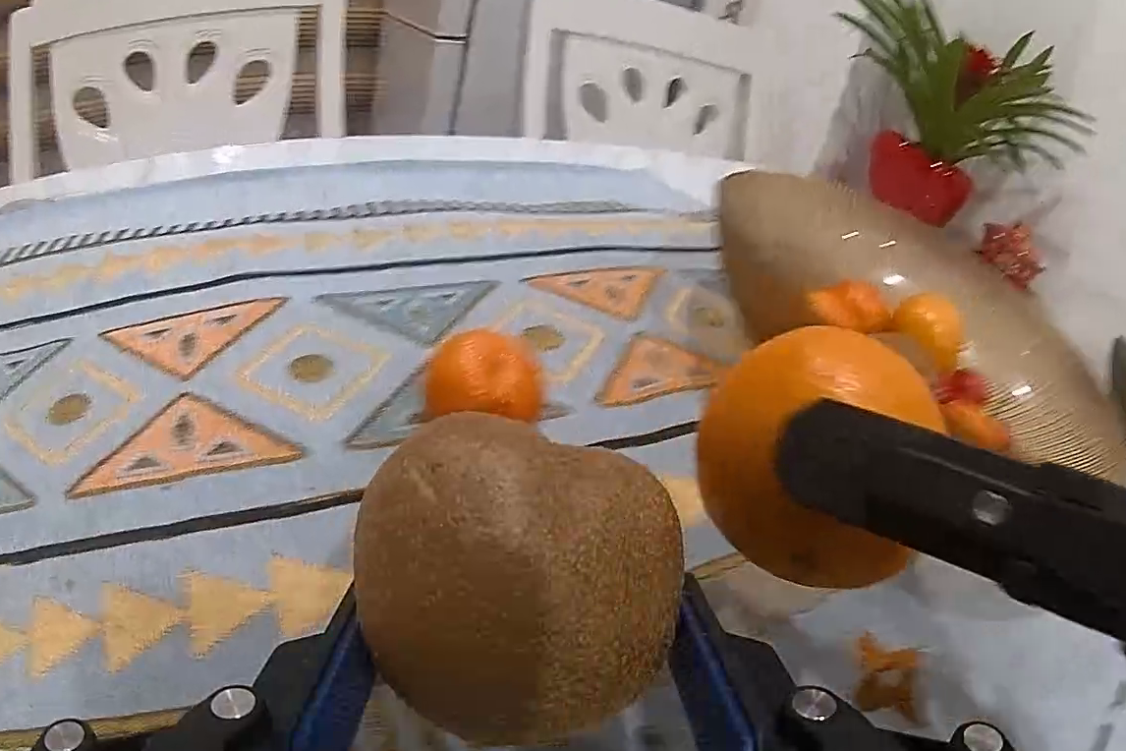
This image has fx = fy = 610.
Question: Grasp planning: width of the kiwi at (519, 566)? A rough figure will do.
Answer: 5 centimeters

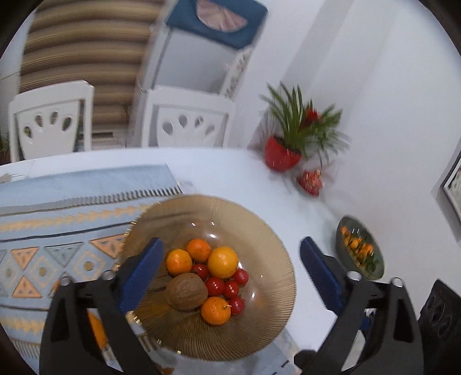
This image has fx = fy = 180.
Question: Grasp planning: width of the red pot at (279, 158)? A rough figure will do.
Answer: 13 centimeters

